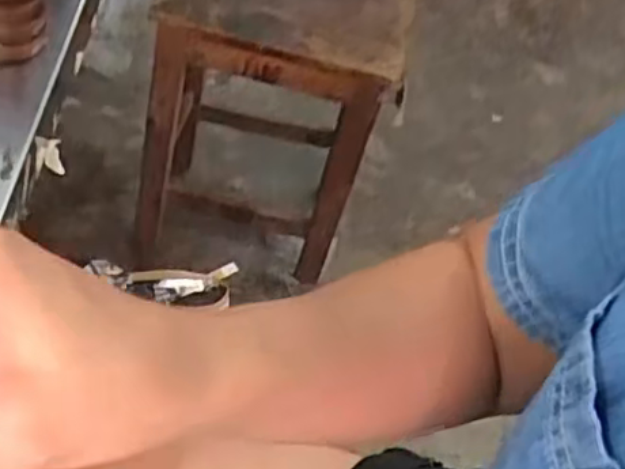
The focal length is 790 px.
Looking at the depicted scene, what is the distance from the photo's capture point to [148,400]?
20.3 cm

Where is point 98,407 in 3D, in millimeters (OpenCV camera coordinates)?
(-54, 43, 191)

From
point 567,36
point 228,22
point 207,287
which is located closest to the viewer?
point 228,22

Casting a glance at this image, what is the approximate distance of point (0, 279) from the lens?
185mm

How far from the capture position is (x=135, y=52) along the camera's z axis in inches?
61.97

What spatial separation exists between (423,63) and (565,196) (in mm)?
1526

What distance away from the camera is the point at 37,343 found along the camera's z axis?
0.612 feet

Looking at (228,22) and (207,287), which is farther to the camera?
(207,287)

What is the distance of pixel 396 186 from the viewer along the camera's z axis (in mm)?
1547

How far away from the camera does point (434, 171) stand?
1.63 metres

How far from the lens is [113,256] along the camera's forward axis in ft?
4.40

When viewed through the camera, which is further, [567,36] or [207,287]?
[567,36]

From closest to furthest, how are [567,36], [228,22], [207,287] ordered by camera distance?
[228,22], [207,287], [567,36]

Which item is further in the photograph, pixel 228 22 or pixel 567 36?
pixel 567 36

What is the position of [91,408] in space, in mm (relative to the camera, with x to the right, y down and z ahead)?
(-55, 43, 190)

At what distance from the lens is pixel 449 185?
5.270 feet

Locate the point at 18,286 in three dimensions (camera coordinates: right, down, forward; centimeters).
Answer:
(-7.3, 1.2, 18.7)

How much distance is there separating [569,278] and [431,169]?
133.2 centimetres

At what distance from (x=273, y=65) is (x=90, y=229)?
524 millimetres

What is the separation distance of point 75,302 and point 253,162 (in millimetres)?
1450

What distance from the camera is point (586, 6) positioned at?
195.2 cm

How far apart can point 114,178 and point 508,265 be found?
1.24 meters

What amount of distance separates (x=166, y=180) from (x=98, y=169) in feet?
0.98
